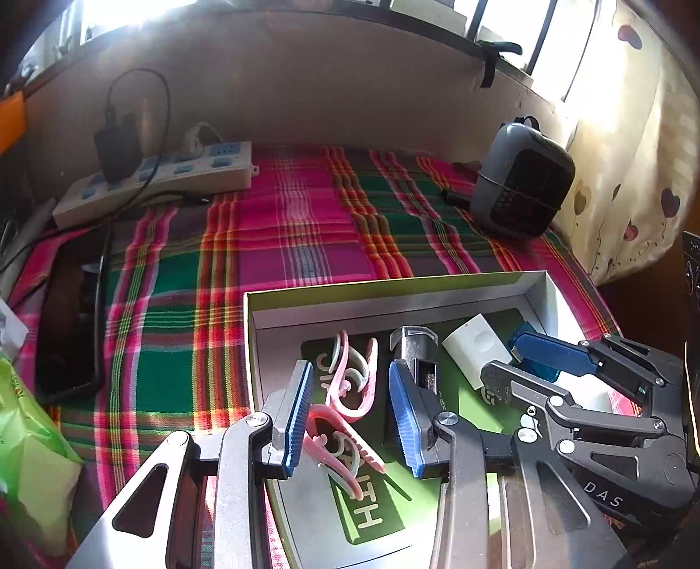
Estimate the distance between the camera and the point at (208, 206). Roughly is fine. -> About 21 cm.
Estimate the distance between the camera and the point at (420, 213). Roughly is fine. -> About 27 cm.
Estimate the distance between the camera and the point at (236, 116). Roughly is fine. -> About 26 cm.
Estimate the distance between the camera and the point at (476, 243). Roughly is fine. -> About 25 cm.
Estimate the distance between the camera and the point at (560, 272). Roughly is fine. -> About 27 cm.
Estimate the distance between the camera and the point at (348, 103). Roughly is fine. -> About 28 cm.
